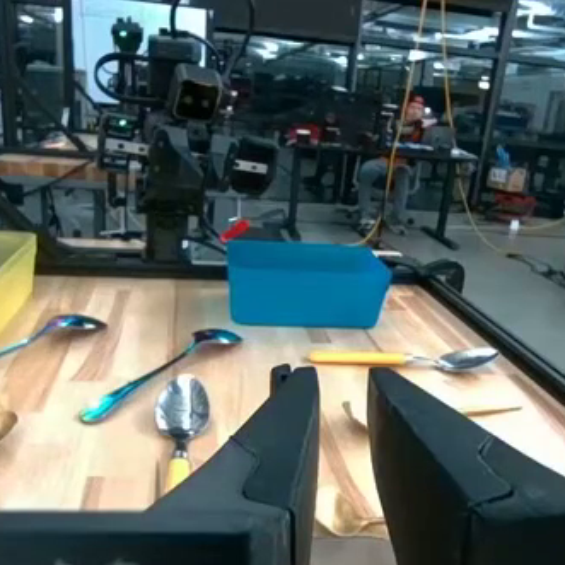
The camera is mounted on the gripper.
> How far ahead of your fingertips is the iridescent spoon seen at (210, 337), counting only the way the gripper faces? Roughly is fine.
39 centimeters
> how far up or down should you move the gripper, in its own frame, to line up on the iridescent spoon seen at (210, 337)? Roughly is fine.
17 centimeters down
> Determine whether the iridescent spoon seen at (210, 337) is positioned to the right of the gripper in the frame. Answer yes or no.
no
